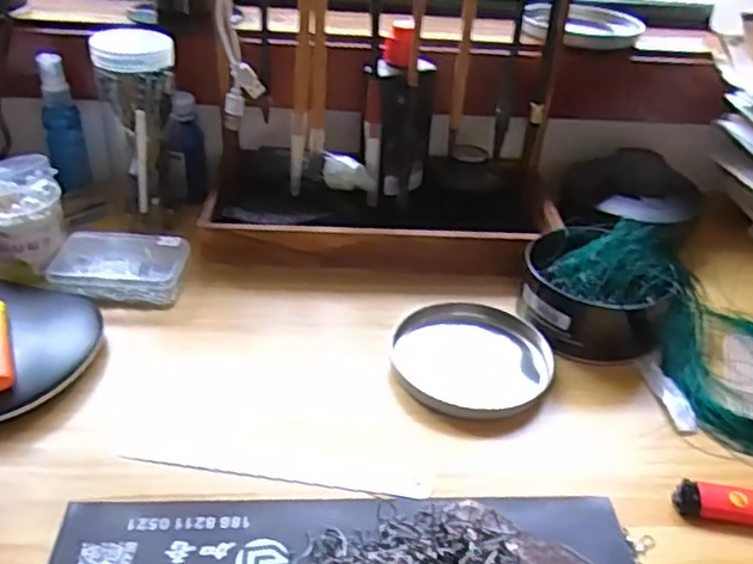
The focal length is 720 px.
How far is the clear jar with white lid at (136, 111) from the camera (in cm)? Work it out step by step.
Opposite edges: (139, 26), (139, 226)
Real span ≈ 16.4 cm
Apparent span = 226 - 26 = 200 px
Distance = focal length · real span / apparent span = 720 · 16.4 / 200 = 59.0 cm
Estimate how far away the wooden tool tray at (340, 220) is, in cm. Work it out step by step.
Opposite edges: (209, 194), (540, 232)
Real span ≈ 29.0 cm
Apparent span = √((540 - 209)² + (232 - 194)²) = 333 px
Distance = focal length · real span / apparent span = 720 · 29.0 / 333 = 62.7 cm
